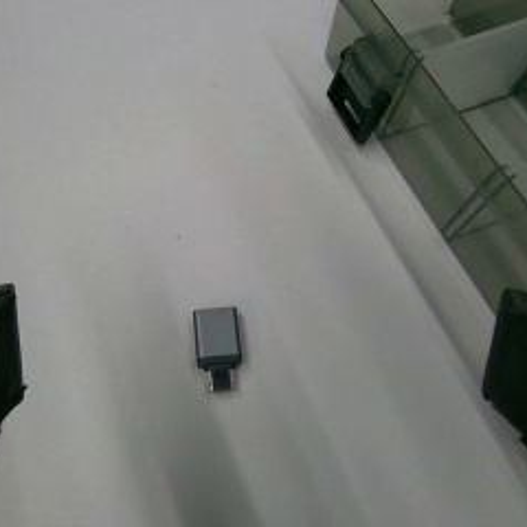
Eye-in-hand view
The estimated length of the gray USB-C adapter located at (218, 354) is 1.0 inches.
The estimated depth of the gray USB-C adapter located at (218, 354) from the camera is 5.9 inches.
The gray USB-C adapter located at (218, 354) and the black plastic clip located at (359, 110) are 4.2 inches apart.
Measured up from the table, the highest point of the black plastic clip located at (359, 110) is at 1.1 inches.
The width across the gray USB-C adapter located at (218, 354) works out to 0.5 inches.
